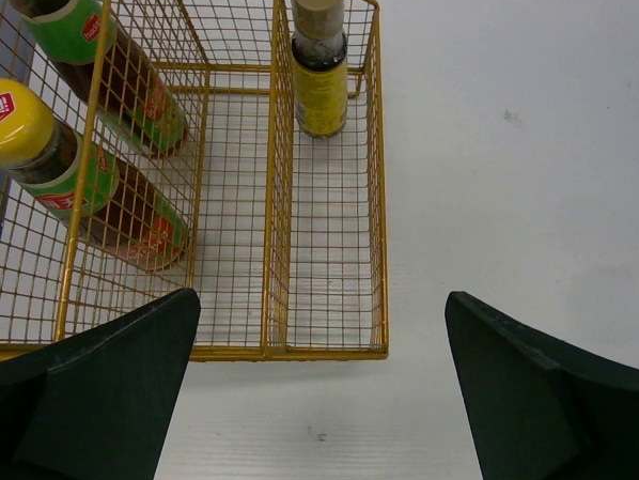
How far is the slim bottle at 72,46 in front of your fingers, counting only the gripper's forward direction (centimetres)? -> I'd say 13.9 centimetres.
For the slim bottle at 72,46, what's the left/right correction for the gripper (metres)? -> From here, 0.136 metres left.
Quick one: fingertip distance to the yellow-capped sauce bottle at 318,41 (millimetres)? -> About 168 millimetres straight-line.
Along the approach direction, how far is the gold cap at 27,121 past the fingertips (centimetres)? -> Roughly 5.5 centimetres.
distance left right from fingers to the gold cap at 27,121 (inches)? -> About 4.4 inches left.
